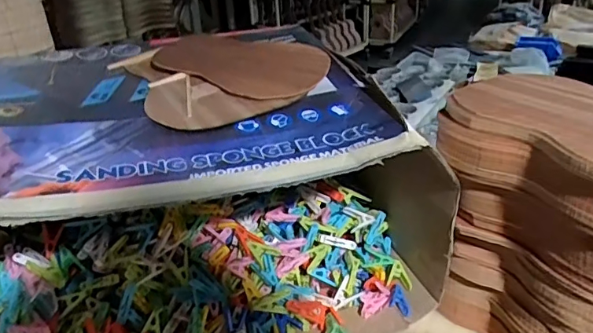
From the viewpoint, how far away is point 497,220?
1.978 ft

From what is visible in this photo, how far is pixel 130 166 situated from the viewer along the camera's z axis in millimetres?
535

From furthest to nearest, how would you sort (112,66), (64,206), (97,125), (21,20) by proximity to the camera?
(21,20)
(112,66)
(97,125)
(64,206)

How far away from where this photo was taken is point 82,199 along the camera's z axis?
1.555ft

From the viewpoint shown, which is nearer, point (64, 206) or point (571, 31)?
point (64, 206)

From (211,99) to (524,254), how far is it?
429mm

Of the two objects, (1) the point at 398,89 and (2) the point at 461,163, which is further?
(1) the point at 398,89

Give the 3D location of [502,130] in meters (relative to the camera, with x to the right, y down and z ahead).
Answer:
(0.225, -0.039, 0.544)

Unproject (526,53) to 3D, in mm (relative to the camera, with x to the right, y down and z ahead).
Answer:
(959, -474, 2076)

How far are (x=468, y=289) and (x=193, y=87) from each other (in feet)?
1.539

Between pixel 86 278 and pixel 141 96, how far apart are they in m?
0.259

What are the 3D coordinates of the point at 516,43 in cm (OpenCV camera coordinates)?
(99.5, -55.7, 225.5)

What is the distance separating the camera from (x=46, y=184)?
1.617 ft

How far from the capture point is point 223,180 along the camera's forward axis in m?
0.521

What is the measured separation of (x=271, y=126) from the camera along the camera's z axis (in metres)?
0.620

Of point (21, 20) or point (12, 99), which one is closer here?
point (12, 99)

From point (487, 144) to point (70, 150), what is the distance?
1.510 ft

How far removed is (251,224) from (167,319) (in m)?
0.184

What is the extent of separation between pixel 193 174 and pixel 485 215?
1.160ft

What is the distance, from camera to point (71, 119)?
0.600m

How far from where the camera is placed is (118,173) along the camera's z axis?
523 mm

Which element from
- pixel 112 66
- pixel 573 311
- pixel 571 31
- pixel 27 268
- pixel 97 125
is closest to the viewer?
pixel 573 311

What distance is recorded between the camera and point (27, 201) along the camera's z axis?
46.6cm
